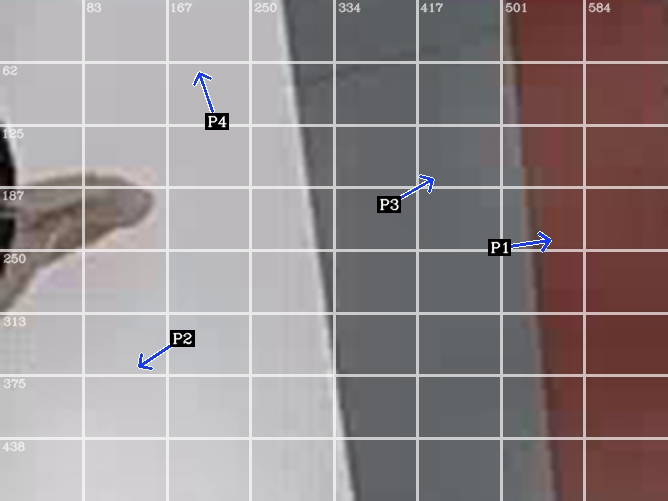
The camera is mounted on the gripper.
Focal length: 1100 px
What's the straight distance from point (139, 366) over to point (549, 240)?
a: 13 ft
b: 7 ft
b
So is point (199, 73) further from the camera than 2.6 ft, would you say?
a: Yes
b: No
b
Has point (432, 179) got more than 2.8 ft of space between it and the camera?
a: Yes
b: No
a
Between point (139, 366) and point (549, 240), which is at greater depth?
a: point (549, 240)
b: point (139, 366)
a
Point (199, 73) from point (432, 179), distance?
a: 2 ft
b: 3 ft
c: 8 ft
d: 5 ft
d
